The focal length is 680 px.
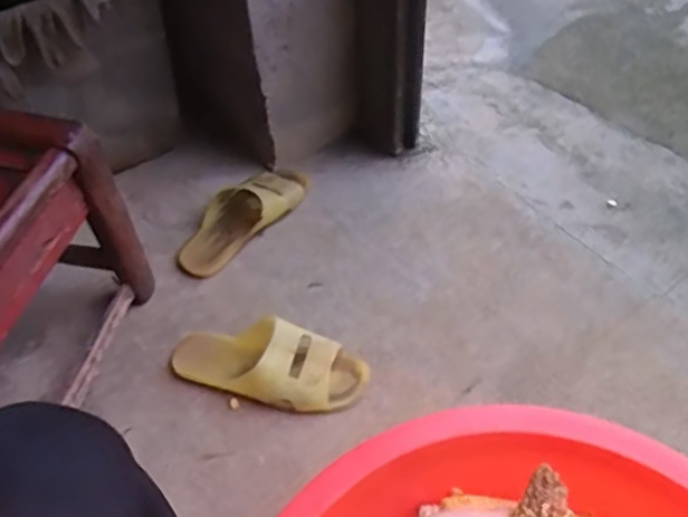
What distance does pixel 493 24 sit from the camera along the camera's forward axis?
143.0cm

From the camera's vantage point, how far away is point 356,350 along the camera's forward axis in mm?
877

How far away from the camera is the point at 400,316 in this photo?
0.909 metres

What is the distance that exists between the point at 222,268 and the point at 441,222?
13.06 inches

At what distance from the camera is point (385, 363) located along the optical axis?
34.15 inches

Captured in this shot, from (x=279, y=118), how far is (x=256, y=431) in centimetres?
46.9

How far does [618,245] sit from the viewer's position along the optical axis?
0.988m

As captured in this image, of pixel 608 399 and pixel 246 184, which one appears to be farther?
pixel 246 184

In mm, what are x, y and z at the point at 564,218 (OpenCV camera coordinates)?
(335, -61, 1027)

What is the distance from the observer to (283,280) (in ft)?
3.116

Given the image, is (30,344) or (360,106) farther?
(360,106)

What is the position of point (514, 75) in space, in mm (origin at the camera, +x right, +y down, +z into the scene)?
(331, -356, 1317)

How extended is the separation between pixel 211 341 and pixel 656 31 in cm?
115.1

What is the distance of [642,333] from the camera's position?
0.879m

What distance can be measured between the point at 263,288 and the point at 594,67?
842mm

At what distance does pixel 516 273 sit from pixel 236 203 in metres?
0.424

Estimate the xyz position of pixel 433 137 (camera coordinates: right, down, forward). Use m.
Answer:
(0.152, -0.204, 1.144)

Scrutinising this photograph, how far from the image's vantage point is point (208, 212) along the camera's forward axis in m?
1.009

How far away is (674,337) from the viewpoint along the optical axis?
871 millimetres

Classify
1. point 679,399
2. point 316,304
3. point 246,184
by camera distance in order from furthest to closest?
point 246,184 → point 316,304 → point 679,399

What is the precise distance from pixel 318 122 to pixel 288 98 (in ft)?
0.249

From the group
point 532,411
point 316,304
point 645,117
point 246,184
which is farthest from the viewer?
point 645,117

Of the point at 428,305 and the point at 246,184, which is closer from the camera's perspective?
the point at 428,305
